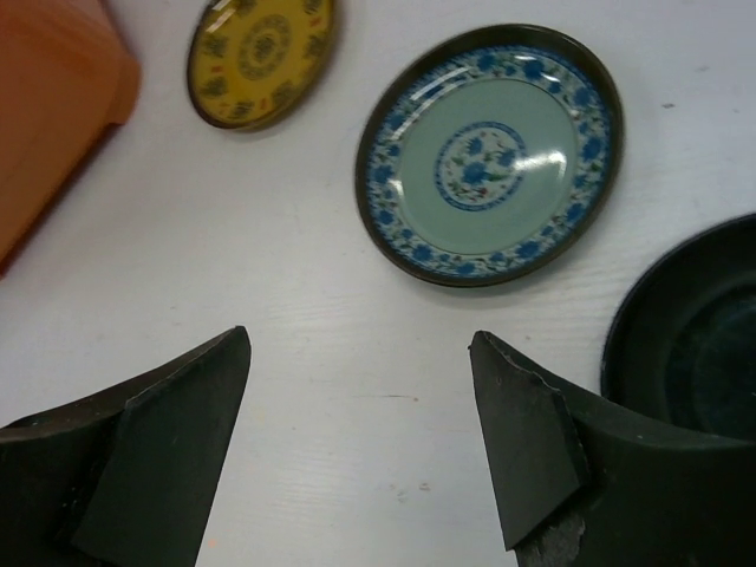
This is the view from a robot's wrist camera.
Measured only along the gripper's pointing direction, how far away from the fingertips is the blue plate seen at (489, 154)? Give it in mm.
Answer: 144 mm
Which side of the fingers is the glossy black round plate seen at (680, 343) on, and how far over? Give it in mm.
Answer: 140 mm to the right
The gold-patterned plate seen at (258, 52) closer than 200 mm to the fingertips?
Answer: No
For alignment with the blue plate seen at (489, 154), what lateral step should the arm take? Give it in mm.
Answer: 68 mm to the right
